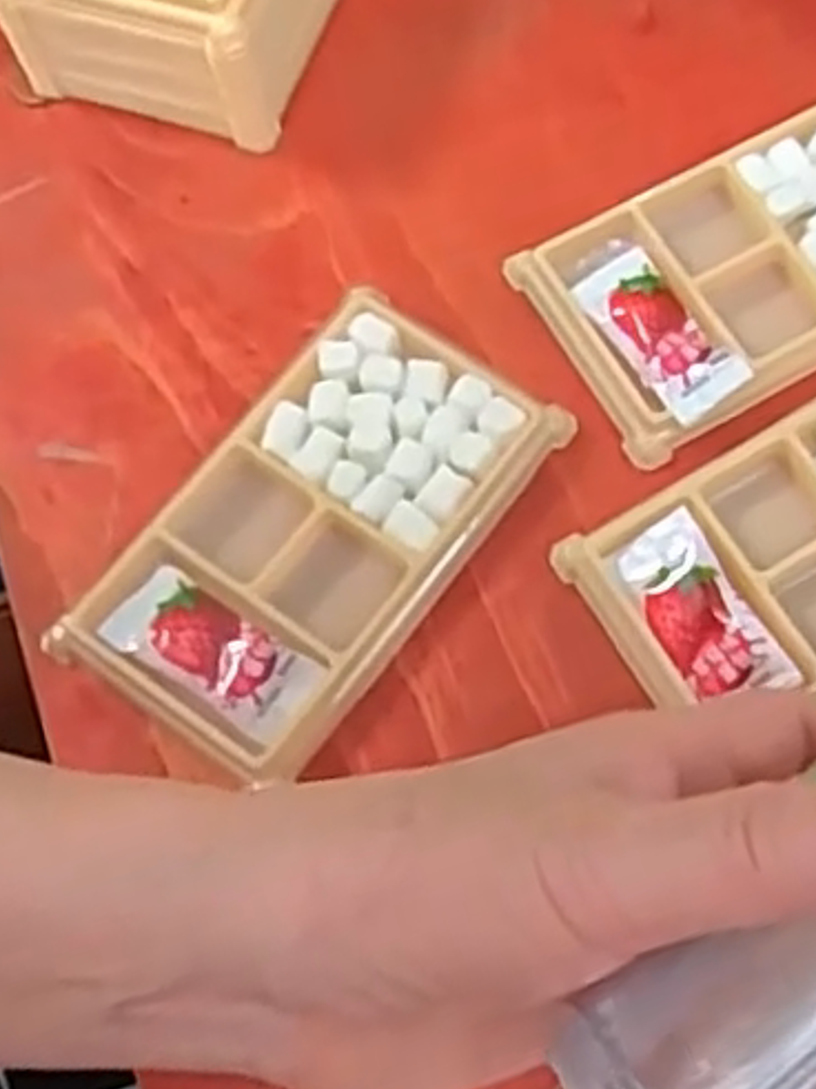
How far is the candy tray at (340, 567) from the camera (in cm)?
36.5
